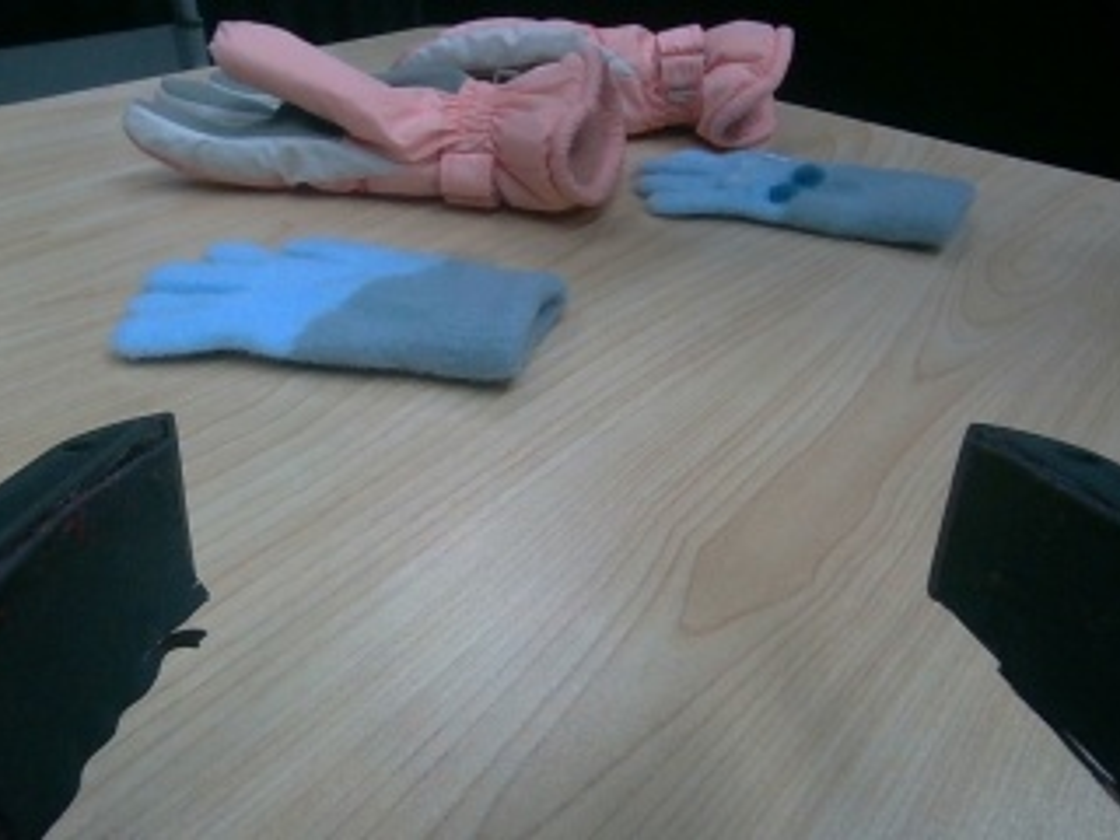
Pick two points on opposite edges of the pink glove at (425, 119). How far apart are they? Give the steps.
True span ≈ 19.8 cm
Opposite edges: (160, 98), (621, 135)
Apparent span = √((621 − 160)² + (135 − 98)²) = 462 px
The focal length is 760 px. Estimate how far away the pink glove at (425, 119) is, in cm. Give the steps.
Depth = focal length × true span / apparent span = 760 × 19.8 / 462 = 32.6 cm
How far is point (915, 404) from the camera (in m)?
0.218
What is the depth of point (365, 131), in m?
0.302
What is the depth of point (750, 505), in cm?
18.4
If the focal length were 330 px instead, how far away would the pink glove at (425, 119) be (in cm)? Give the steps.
Depth = focal length × true span / apparent span = 330 × 19.8 / 462 = 14.1 cm
